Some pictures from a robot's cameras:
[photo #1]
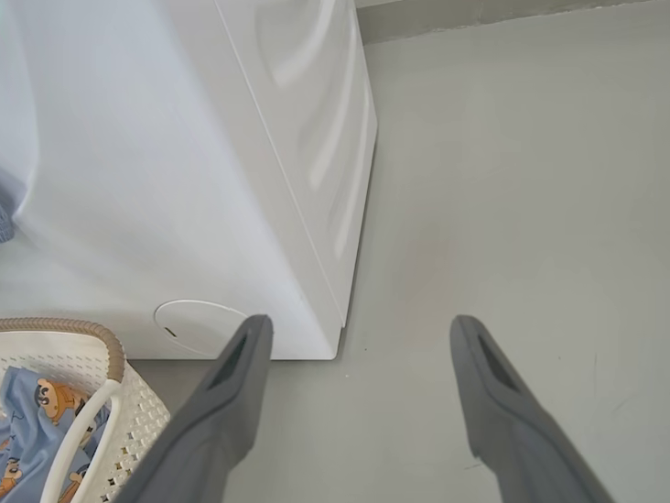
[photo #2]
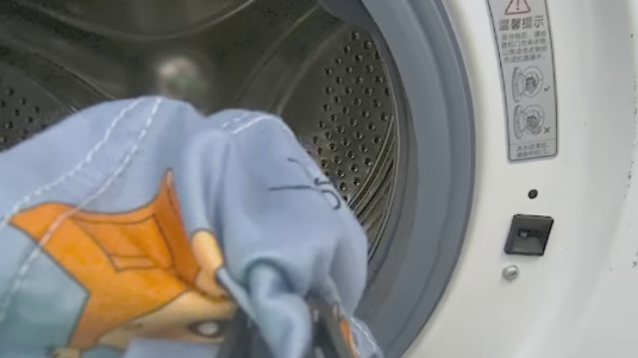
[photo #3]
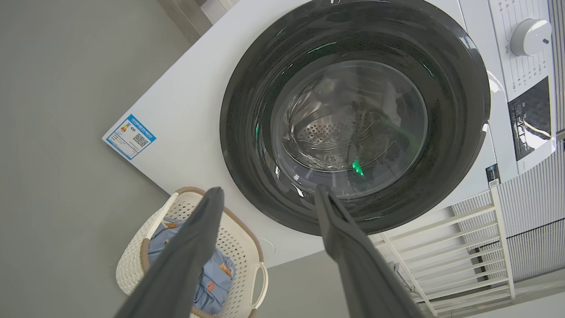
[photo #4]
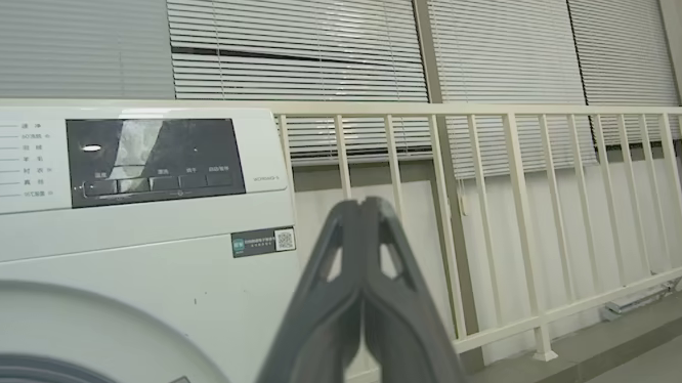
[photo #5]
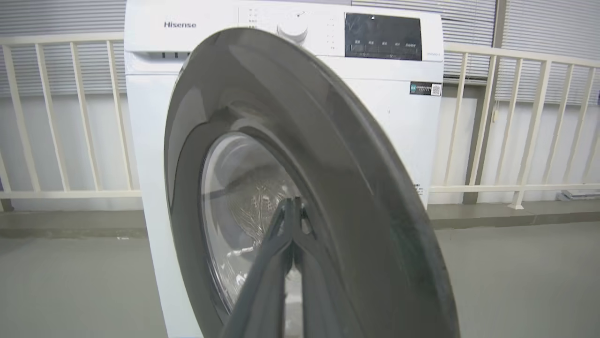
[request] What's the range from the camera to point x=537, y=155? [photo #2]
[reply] Roughly 29.1 cm.
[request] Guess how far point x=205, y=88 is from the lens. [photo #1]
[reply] Around 23.8 cm.
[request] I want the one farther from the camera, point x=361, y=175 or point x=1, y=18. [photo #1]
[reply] The more distant is point x=361, y=175.
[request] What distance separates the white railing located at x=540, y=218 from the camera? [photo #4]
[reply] I'd say 184.2 cm.
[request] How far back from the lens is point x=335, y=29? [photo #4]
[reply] The camera is 158.4 cm from point x=335, y=29.
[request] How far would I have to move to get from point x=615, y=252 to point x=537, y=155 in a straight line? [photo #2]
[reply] Around 6.6 cm.
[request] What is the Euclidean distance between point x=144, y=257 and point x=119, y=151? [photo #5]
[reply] Roughly 55.1 cm.
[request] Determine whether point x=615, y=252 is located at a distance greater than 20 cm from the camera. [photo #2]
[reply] yes
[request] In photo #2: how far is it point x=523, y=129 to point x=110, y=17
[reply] ~41.7 cm
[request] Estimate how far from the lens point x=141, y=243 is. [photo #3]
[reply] The camera is 39.0 cm from point x=141, y=243.
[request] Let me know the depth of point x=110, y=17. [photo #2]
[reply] Close to 55.1 cm.
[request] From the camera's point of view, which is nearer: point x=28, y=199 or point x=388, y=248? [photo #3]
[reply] Point x=28, y=199 is nearer.
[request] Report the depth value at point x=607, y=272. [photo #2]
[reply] Approximately 30.1 cm.
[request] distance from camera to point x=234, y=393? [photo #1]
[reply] I'd estimate 7.9 cm.
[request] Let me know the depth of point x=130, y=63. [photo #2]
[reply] It's 56.9 cm away.
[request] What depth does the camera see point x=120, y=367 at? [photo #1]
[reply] I'd say 35.3 cm.
